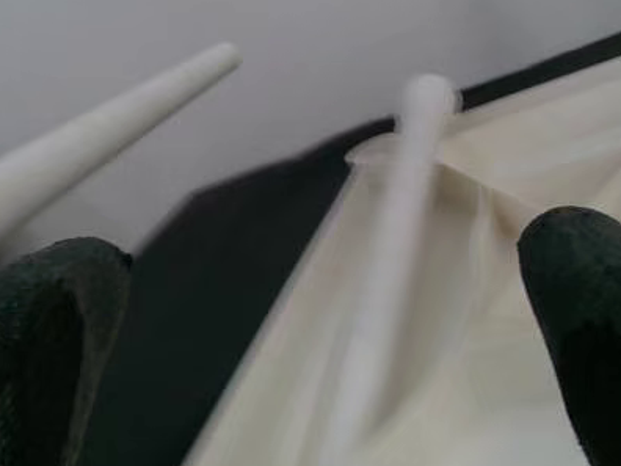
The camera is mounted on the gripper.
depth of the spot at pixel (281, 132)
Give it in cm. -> around 83.2cm
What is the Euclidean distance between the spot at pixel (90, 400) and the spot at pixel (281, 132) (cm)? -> around 76.3cm
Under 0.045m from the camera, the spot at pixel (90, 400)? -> no
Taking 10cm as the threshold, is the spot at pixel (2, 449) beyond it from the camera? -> no
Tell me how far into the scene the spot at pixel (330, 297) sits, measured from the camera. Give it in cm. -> around 34.1cm
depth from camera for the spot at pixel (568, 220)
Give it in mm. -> around 93mm
